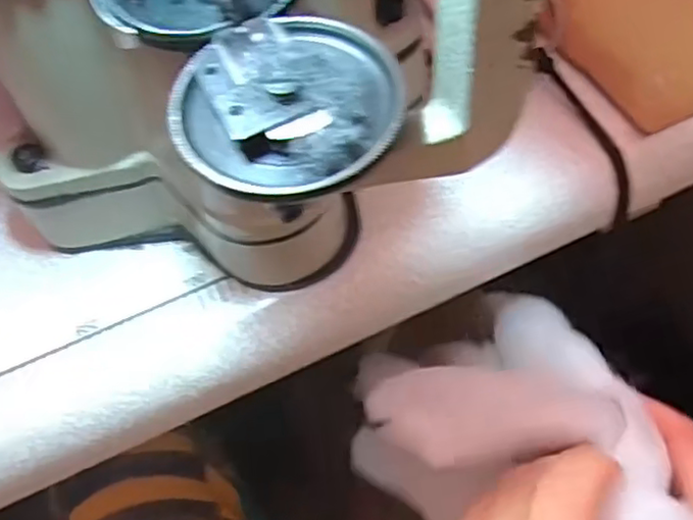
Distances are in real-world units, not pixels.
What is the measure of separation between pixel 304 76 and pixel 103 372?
18.5cm

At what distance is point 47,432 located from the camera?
0.959 feet

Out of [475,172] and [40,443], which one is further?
[475,172]

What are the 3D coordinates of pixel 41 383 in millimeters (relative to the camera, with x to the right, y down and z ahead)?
(-131, 53, 295)

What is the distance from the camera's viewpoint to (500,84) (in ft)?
0.537

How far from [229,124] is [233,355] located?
0.523ft

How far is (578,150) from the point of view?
13.26 inches

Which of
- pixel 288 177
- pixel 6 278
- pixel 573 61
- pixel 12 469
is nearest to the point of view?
pixel 288 177

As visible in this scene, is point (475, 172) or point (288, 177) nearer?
point (288, 177)

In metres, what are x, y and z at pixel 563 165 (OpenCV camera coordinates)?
(0.105, -0.046, 0.332)

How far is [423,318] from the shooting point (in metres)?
0.516

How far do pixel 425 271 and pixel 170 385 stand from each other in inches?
4.97

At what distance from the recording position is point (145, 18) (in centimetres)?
19.0

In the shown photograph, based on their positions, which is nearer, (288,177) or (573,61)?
(288,177)

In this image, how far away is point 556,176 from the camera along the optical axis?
331 millimetres

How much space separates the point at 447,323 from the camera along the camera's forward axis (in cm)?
51.5

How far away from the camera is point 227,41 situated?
184 millimetres

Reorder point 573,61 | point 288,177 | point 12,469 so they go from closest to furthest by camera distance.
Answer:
1. point 288,177
2. point 12,469
3. point 573,61

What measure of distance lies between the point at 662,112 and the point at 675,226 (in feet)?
1.196

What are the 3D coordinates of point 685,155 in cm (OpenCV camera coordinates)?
(17.2, -5.3, 34.8)

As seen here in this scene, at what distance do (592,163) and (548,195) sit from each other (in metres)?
0.028

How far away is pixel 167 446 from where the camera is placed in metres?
0.457

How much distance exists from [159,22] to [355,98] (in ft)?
0.212
